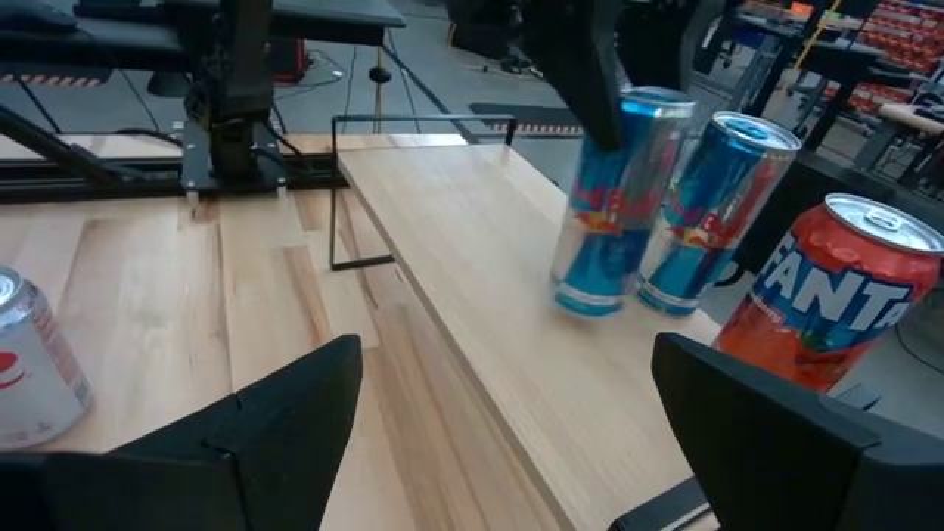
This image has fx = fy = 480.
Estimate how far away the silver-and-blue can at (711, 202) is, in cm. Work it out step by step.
True size ≈ 14.0 cm
Edge pixels: (648, 304), (763, 121)
Size in the image = √((763 - 648)² + (304 - 121)²) = 216 px
Distance from the camera = focal length × true size / size in the image = 480 × 14.0 / 216 = 31.1 cm
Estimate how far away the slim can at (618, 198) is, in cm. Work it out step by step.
True size ≈ 4.8 cm
Edge pixels: (574, 183), (656, 212)
Size in the image = √((656 - 574)² + (212 - 183)²) = 87 px
Distance from the camera = focal length × true size / size in the image = 480 × 4.8 / 87 = 26.5 cm
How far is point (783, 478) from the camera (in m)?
0.069
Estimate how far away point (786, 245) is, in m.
0.256
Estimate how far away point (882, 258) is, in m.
0.225
